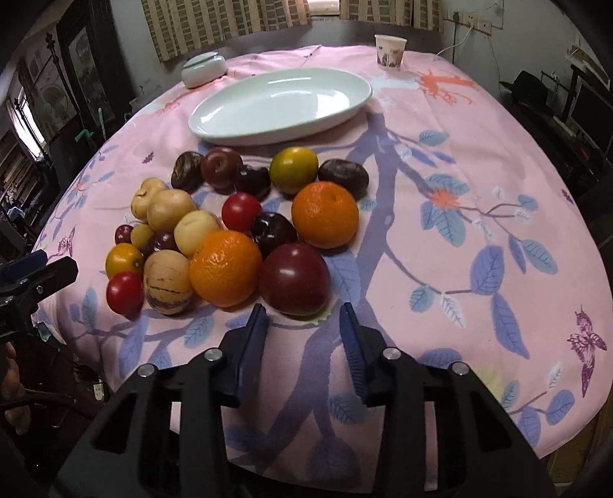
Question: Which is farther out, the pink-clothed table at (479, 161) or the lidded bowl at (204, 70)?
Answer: the lidded bowl

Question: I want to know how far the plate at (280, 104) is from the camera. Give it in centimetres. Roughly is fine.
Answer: 30 centimetres

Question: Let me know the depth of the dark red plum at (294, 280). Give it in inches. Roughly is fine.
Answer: 5 inches

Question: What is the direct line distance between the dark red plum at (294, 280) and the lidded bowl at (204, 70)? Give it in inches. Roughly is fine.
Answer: 26 inches

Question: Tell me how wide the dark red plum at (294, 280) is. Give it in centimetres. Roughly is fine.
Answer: 4 centimetres

